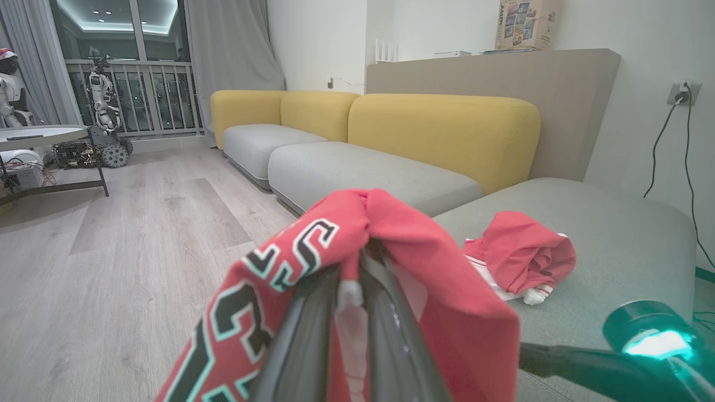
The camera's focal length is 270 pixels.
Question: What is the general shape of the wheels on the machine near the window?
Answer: The wheels are round.

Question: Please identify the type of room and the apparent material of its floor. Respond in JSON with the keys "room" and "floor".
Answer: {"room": "living room", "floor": "light wood-look planks"}

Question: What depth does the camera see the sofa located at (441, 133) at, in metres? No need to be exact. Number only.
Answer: 1.3

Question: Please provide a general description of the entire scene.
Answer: A gripper holds a red garment with dark and white lettering in front of a long yellow and grey sofa, on which another red cloth item lies crumpled. In the background, robots stand near a table and a large window with grey curtains. A printed box rests on top of the beige partition behind the sofa.

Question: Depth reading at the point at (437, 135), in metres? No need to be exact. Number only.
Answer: 1.4

